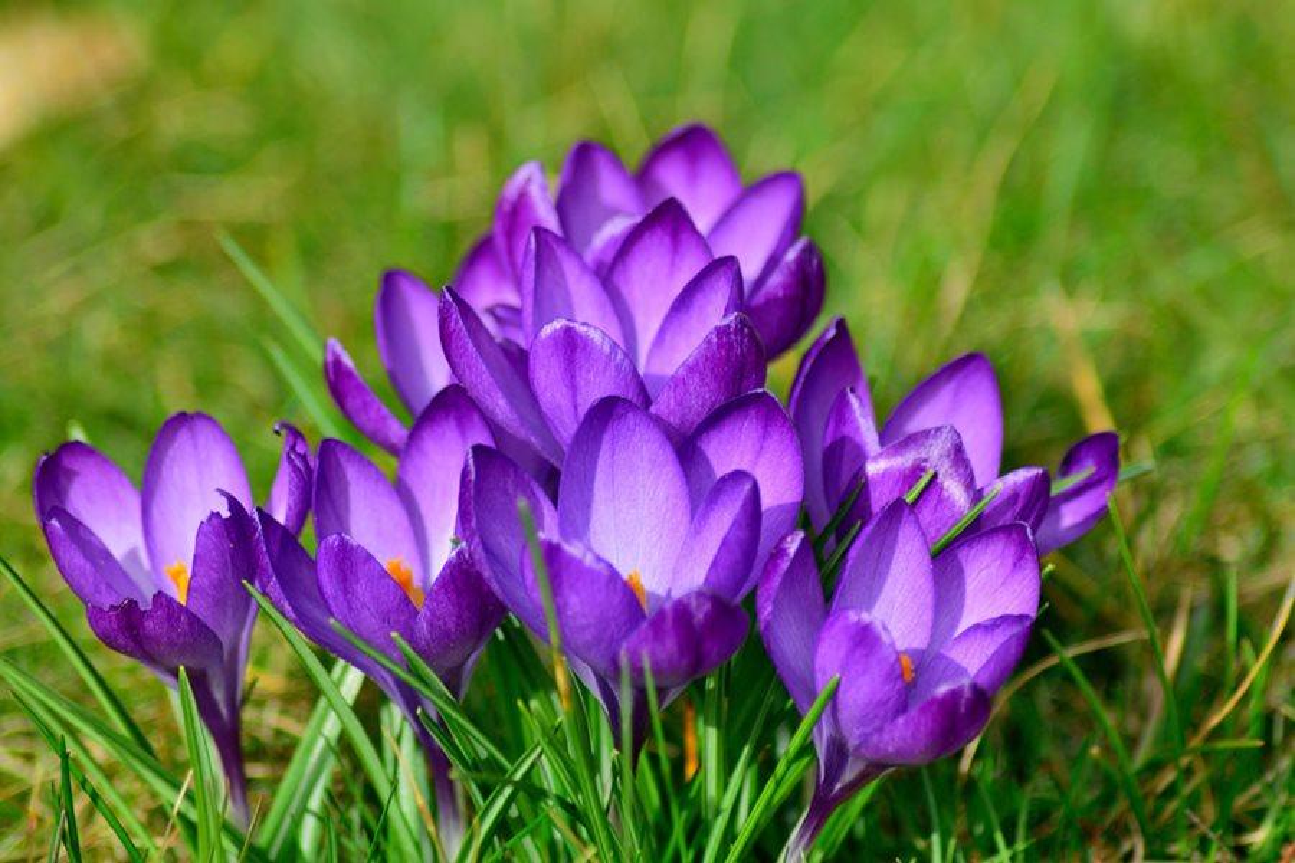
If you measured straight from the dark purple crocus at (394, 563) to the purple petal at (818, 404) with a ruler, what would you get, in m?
0.08m

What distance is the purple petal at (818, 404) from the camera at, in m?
0.41m

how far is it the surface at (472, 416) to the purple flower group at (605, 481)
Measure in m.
0.03m

